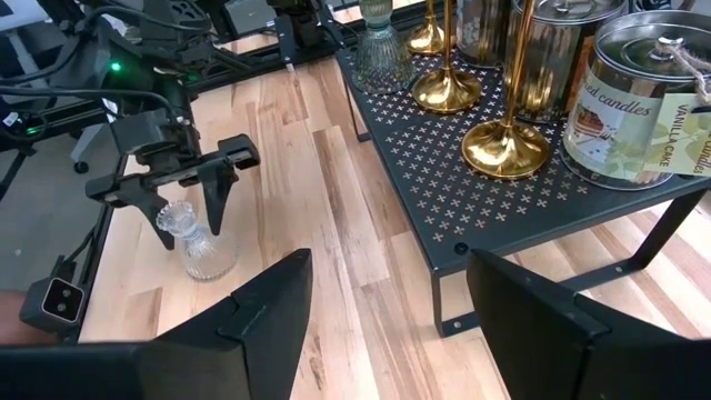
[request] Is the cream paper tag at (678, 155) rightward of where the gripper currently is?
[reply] Yes.
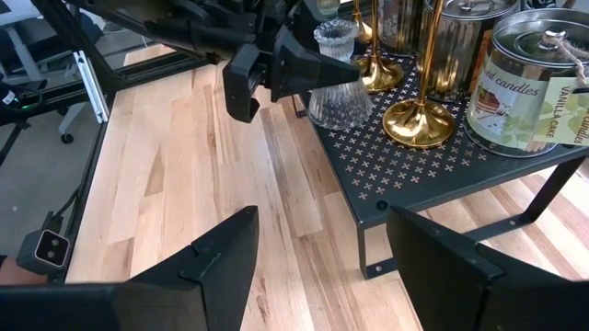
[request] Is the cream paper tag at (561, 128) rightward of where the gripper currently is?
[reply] Yes.
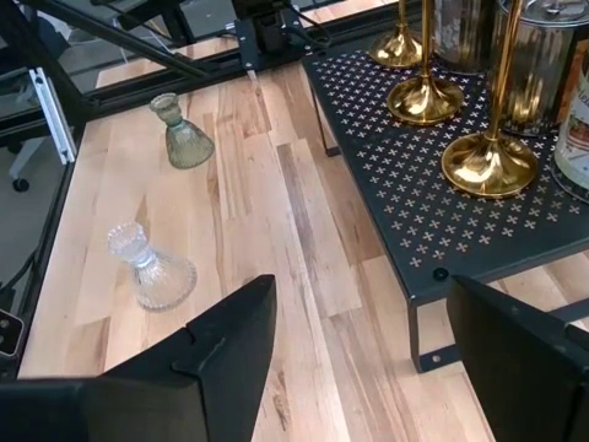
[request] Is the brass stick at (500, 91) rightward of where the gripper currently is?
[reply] Yes.
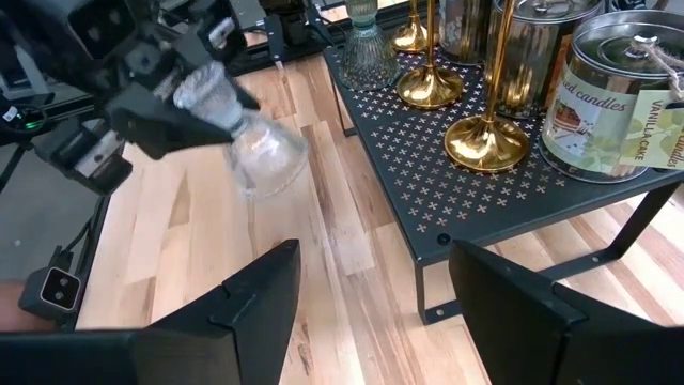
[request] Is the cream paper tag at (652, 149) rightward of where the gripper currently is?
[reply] Yes.
